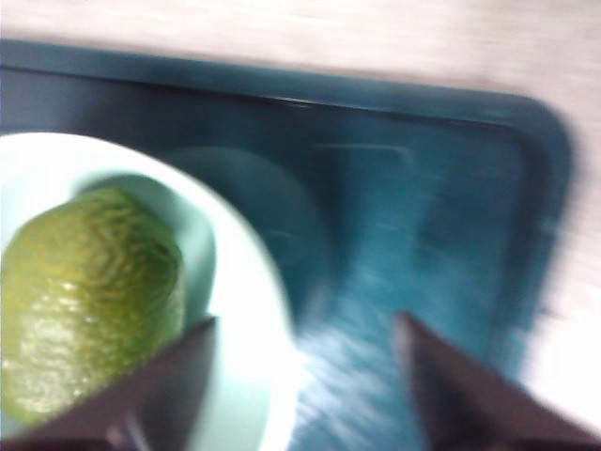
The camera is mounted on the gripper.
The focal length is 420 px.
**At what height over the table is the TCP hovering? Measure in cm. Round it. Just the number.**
4

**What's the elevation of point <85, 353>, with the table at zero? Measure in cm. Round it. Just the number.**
6

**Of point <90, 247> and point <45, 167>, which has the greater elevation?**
point <90, 247>

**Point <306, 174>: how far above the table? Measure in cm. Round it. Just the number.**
0

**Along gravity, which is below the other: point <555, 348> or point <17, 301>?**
point <555, 348>

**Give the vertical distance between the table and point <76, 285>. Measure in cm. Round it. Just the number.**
5

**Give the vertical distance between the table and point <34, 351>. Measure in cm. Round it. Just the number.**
6

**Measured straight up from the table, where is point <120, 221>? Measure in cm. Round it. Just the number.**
4

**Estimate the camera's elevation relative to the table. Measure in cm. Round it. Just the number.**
15

